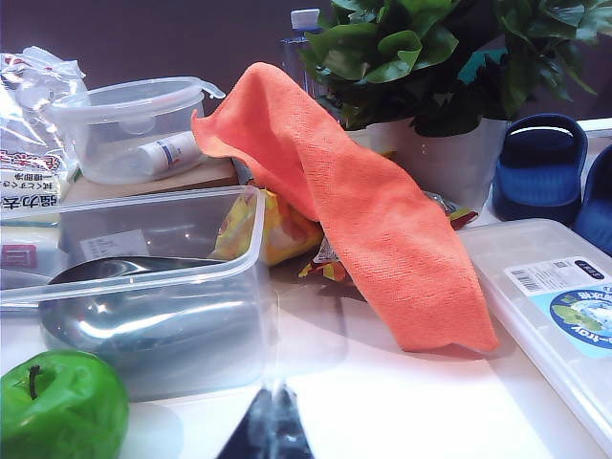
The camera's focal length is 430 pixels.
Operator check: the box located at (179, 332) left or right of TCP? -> left
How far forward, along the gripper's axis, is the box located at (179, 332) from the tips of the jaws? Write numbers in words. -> fifteen centimetres
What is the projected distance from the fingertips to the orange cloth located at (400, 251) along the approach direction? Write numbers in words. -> twenty centimetres
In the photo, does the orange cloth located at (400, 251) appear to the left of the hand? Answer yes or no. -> no
